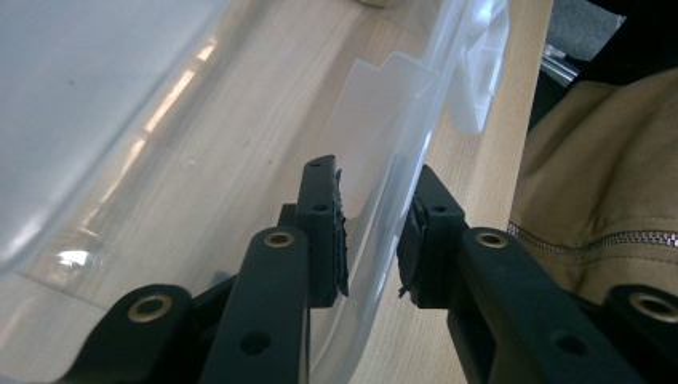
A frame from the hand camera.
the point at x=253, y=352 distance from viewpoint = 2.0 inches
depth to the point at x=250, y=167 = 6.8 inches
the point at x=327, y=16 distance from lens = 8.3 inches
